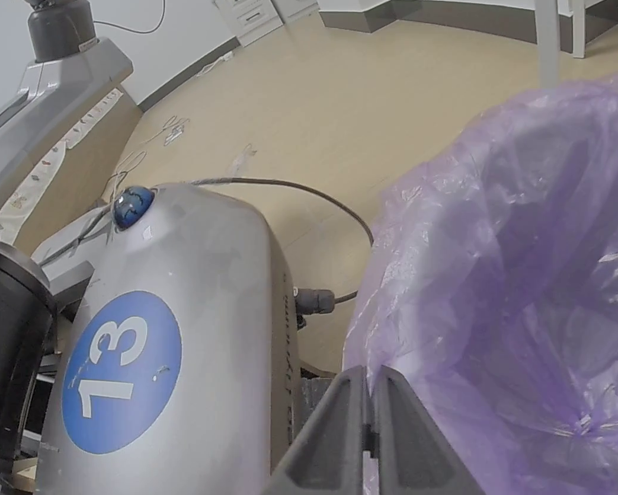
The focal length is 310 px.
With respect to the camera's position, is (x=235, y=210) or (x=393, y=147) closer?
(x=235, y=210)

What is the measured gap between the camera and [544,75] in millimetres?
279

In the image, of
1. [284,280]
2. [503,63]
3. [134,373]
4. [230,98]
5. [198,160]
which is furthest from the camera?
[230,98]

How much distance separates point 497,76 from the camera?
53.1 cm

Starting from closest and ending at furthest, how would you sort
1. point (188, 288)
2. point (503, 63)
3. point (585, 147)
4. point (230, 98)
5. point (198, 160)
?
point (585, 147)
point (188, 288)
point (503, 63)
point (198, 160)
point (230, 98)

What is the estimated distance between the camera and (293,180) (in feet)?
2.144

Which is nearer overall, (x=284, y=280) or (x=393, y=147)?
(x=284, y=280)

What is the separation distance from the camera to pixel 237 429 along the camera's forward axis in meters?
0.138

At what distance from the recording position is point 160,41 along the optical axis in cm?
204.6

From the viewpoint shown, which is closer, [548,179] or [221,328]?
[548,179]

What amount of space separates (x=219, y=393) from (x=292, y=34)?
202.6 cm

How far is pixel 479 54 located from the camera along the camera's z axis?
613mm

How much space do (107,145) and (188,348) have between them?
1.983m

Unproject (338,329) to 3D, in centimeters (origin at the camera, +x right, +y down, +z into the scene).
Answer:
(3.7, 10.8, 40.2)

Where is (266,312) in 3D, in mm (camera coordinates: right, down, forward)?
(-26, 39, 190)

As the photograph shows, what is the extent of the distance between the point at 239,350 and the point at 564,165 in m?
0.200

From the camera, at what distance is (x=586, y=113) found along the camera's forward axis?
10.6 centimetres

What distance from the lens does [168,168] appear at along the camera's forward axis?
1.106 meters

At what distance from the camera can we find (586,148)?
0.373ft

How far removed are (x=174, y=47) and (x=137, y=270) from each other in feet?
8.736

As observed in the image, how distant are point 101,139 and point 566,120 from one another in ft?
7.004

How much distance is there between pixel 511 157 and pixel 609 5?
870 millimetres

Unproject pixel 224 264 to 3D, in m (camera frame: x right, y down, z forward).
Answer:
(-0.056, 0.011, 0.204)
